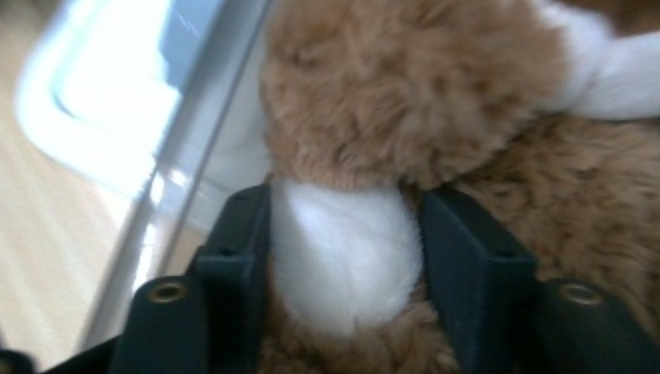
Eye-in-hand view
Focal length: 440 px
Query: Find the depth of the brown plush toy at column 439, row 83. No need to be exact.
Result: 8 cm
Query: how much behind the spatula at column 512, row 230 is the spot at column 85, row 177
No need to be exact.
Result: not in view
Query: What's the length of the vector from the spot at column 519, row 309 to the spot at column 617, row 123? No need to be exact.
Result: 6 cm
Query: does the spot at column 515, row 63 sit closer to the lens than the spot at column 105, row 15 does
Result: yes
